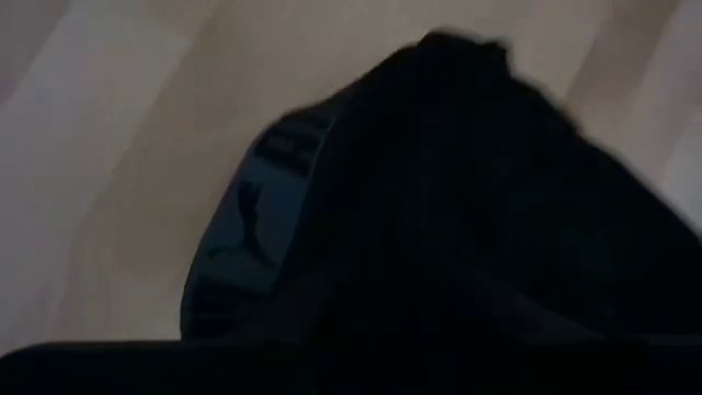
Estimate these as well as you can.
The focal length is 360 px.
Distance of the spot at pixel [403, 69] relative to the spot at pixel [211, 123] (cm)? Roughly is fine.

Looks like 9 centimetres.

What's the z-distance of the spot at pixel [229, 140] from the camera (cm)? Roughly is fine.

15 centimetres.

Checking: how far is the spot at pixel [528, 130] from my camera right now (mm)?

The camera is 193 millimetres from the spot at pixel [528, 130].

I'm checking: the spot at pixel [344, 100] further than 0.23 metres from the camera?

Nope

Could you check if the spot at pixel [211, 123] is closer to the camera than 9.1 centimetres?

Nope

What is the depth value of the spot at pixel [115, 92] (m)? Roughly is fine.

Its depth is about 0.14 metres.

